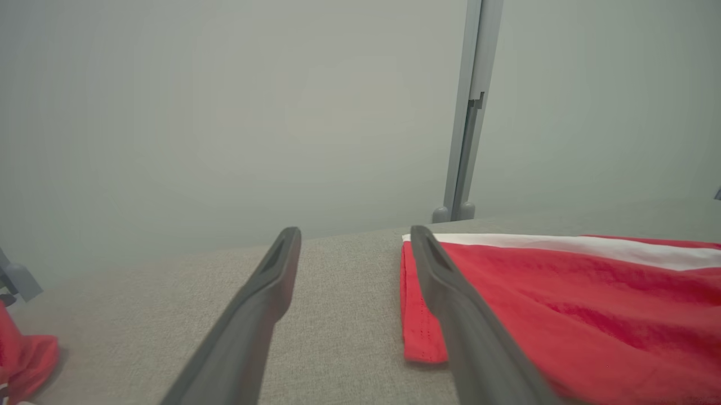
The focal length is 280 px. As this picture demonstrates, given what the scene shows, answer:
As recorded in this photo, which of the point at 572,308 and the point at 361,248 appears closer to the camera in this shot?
the point at 572,308

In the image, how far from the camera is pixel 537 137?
0.654m

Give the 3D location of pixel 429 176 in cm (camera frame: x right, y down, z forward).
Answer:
(16.0, -8.9, 64.3)

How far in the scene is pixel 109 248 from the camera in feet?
1.814

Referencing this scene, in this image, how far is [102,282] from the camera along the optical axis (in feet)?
0.952

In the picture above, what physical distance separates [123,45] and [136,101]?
0.086 meters

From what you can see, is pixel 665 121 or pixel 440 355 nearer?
pixel 440 355

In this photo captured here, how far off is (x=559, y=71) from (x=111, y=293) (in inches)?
33.79

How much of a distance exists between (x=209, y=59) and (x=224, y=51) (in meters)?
0.029

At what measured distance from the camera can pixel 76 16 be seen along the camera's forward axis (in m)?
0.383

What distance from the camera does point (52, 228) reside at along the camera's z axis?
50.8cm

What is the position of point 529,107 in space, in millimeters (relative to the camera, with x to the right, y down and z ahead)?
(383, -244, 616)

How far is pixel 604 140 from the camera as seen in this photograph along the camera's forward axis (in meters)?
0.690

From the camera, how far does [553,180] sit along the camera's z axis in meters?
0.720

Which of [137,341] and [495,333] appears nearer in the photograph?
[495,333]

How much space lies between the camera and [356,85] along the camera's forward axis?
522 mm

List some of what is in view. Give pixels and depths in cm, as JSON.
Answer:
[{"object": "plain pale grey wall", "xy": [225, 112], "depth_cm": 49.3}]

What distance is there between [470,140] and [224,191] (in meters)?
0.547
